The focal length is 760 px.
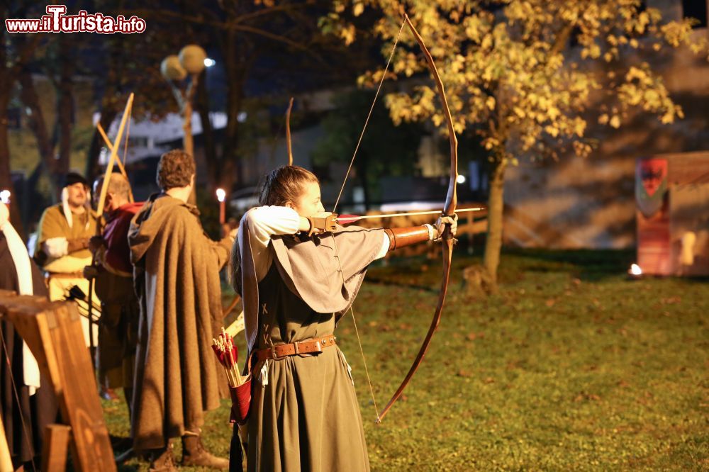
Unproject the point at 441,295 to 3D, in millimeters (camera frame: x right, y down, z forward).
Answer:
(385, 266, 3387)

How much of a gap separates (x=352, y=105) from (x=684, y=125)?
33.5ft

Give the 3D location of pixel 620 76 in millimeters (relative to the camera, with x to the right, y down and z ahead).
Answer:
(5514, -3305, 15867)

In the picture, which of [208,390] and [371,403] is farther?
[371,403]

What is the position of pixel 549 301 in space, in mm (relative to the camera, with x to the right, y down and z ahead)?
(2660, 897, 10445)

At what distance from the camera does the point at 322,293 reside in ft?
9.05

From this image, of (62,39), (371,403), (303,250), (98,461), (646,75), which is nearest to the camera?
(98,461)

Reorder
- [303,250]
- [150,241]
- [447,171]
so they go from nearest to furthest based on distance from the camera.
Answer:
[303,250], [150,241], [447,171]

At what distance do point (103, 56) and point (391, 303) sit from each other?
16620mm

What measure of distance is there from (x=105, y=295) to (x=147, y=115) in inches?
896

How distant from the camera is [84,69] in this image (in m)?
21.1

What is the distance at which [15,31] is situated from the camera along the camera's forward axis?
11.1 m

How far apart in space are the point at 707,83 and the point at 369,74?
858 cm

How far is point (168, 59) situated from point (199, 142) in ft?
69.2

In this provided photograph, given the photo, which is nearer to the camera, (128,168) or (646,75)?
(646,75)

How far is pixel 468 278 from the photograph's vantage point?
11.0 meters

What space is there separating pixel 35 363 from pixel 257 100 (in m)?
17.4

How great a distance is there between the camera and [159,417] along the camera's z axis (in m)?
4.08

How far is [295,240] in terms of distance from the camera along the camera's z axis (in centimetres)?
279

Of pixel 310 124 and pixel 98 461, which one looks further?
pixel 310 124

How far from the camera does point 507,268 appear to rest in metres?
13.5

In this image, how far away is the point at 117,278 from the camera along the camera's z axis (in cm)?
488

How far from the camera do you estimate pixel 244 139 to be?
2183 cm
